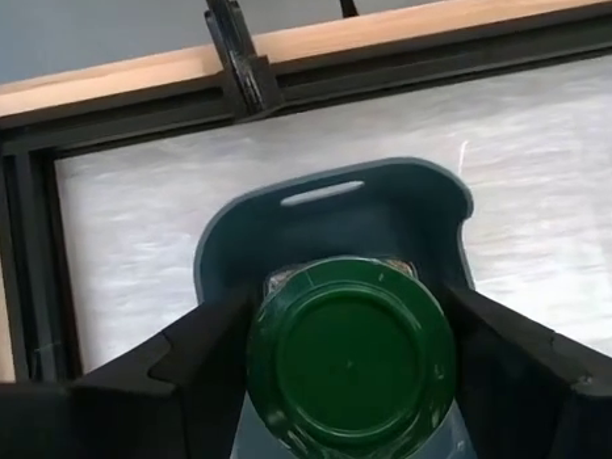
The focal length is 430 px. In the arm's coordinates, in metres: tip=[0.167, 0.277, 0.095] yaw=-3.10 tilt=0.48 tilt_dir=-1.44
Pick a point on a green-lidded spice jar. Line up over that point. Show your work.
Green-lidded spice jar: pixel (349, 361)
Going straight down, the gripper lands at: (349, 301)
Offset right in the picture ~ -0.001 m
Offset up in the picture ~ -0.011 m
Picture right, in the arm's axes = (cos(yaw), sin(yaw)) = (cos(-3.10), sin(-3.10)) = (-0.999, -0.042)
Picture up, in the arm's axes = (-sin(yaw), cos(yaw)) = (0.042, -0.999)
Move = offset right * picture right + offset up * picture up = -0.001 * (-0.999, -0.042) + (-0.011) * (0.042, -0.999) = (0.001, 0.011) m
Target = tip + move = (0.167, 0.277) + (0.001, 0.011) = (0.168, 0.288) m
Length of the move = sqrt(0.001**2 + 0.011**2) = 0.011 m
Lined up before moving (within 0.02 m)? 0.011 < 0.02, so yes
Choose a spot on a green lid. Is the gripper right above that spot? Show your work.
Green lid: pixel (268, 314)
Going straight down, the gripper lands at: (349, 301)
Offset right in the picture ~ -0.017 m
Offset up in the picture ~ -0.002 m
Picture right, in the arm's axes = (cos(yaw), sin(yaw)) = (cos(-3.10), sin(-3.10)) = (-0.999, -0.042)
Picture up, in the arm's axes = (-sin(yaw), cos(yaw)) = (0.042, -0.999)
Move = offset right * picture right + offset up * picture up = -0.017 * (-0.999, -0.042) + (-0.002) * (0.042, -0.999) = (0.017, 0.003) m
Target = tip + move = (0.167, 0.277) + (0.017, 0.003) = (0.184, 0.280) m
Length of the move = sqrt(0.017**2 + 0.003**2) = 0.017 m
Lined up (within 0.02 m)? 0.017 < 0.02, so yes
